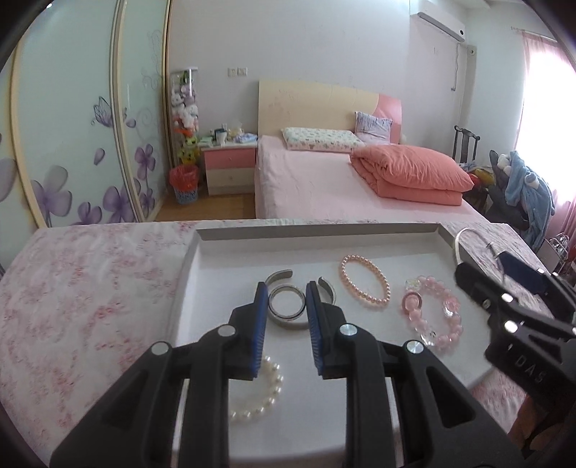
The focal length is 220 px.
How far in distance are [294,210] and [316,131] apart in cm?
115.0

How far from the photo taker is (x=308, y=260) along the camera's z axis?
0.237 metres

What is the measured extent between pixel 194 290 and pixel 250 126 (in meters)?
2.016

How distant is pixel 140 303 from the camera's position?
175 millimetres

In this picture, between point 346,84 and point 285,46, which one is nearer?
point 285,46

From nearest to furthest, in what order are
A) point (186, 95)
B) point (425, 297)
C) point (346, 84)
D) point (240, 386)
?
point (240, 386) < point (425, 297) < point (186, 95) < point (346, 84)

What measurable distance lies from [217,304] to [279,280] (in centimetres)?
6.4

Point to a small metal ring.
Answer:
(287, 301)

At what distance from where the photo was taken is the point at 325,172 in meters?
1.278

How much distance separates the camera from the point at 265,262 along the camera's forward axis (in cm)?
23.0

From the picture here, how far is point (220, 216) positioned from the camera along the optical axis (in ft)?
5.300

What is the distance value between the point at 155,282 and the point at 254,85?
201.9cm

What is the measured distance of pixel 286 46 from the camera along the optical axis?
1.454 meters

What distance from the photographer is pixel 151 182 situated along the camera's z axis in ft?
4.943

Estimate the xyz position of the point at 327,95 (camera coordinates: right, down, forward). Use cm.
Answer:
(36.6, -127.9, 172.7)

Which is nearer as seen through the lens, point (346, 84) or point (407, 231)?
point (407, 231)

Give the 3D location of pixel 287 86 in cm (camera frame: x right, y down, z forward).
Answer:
(0.4, -131.3, 164.9)

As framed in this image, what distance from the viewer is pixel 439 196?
3.410 ft
